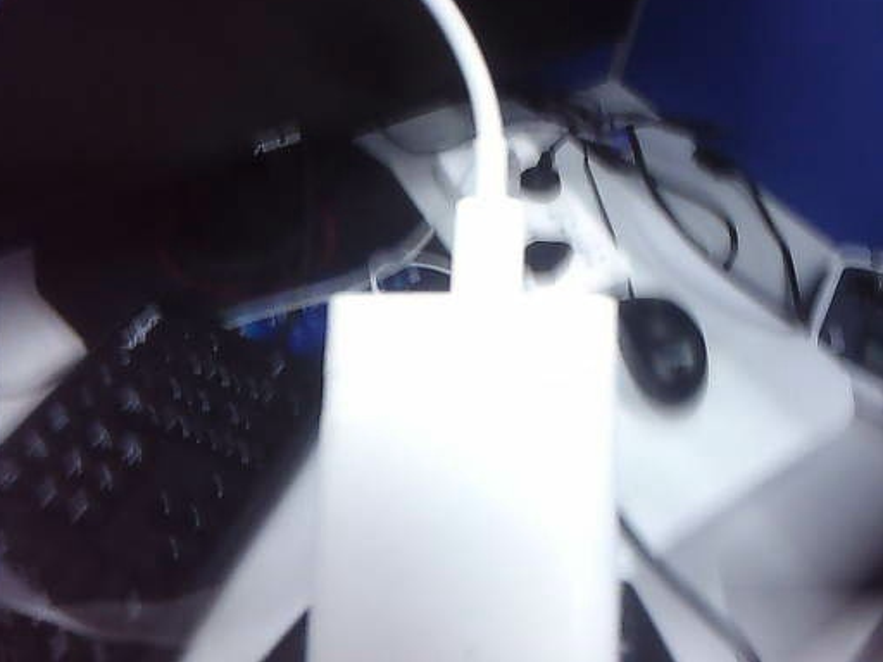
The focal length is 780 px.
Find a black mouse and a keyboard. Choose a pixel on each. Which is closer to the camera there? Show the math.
Black mouse: at (663, 345), depth ≈ 55.8 cm
Keyboard: at (137, 480), depth ≈ 41.5 cm
Depths: 41.5 < 55.8
Closer: keyboard
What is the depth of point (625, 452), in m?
0.53
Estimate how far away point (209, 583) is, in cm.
40.3
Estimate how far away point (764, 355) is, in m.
0.61
